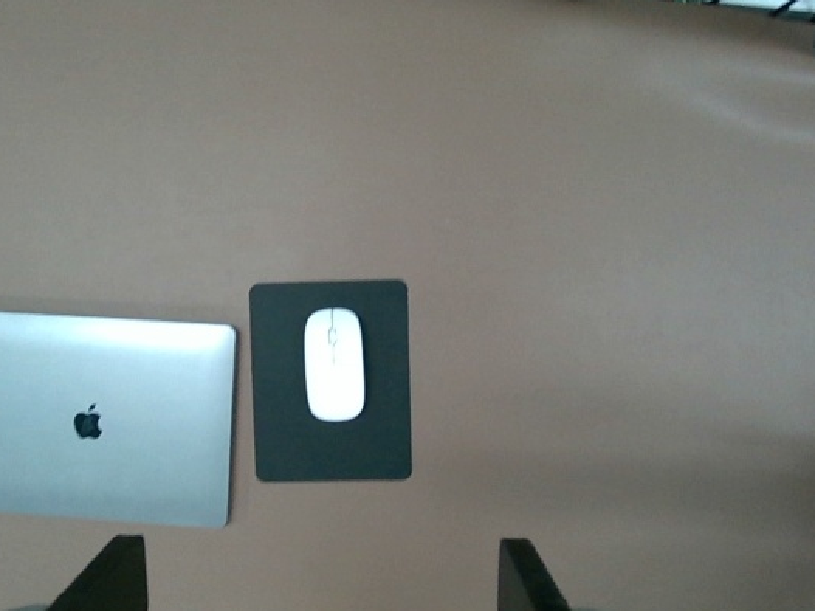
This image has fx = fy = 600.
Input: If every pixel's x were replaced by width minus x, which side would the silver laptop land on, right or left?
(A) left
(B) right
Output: B
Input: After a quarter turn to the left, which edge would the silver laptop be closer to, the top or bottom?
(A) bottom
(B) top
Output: A
